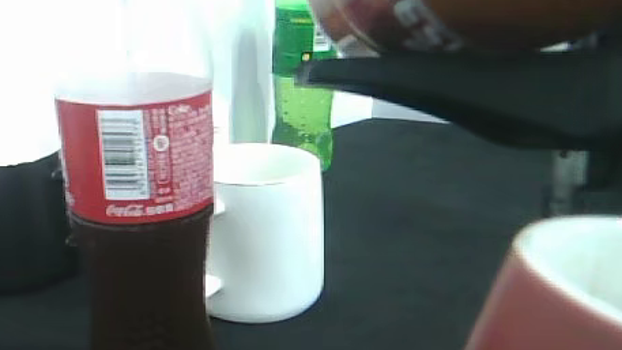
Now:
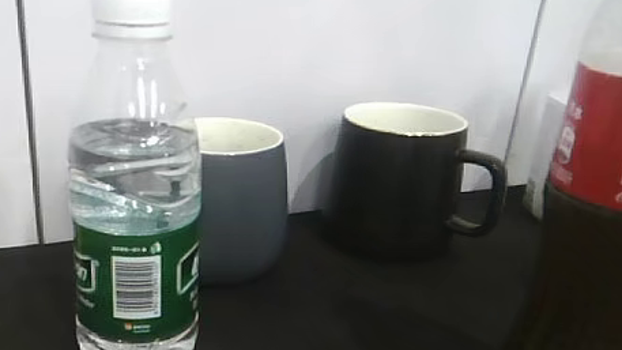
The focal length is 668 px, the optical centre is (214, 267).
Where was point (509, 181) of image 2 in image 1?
hidden
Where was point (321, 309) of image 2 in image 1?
out of view
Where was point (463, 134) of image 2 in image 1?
[55, 156]
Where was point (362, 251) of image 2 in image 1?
out of view
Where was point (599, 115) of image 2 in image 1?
[73, 140]
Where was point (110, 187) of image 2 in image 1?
out of view
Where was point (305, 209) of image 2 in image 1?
out of view
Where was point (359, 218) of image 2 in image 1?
out of view
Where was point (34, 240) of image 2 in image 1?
out of view
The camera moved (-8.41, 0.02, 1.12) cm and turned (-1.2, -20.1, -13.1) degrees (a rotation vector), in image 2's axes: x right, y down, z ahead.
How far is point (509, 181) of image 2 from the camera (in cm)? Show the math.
Match in image 1: hidden, so can't triangulate
Estimated depth ≈ 57.7 cm
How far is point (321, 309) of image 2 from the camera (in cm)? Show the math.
Match in image 1: out of view, so can't triangulate
Estimated depth ≈ 37.0 cm
